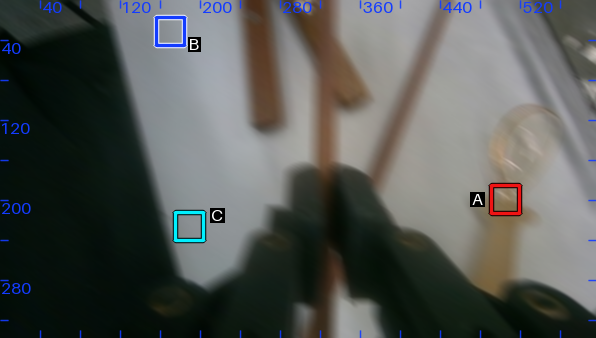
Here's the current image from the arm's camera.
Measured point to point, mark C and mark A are 16.6 cm apart.
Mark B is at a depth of 17.8 cm.
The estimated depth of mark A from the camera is 16.0 cm.
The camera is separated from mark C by 16.2 cm.
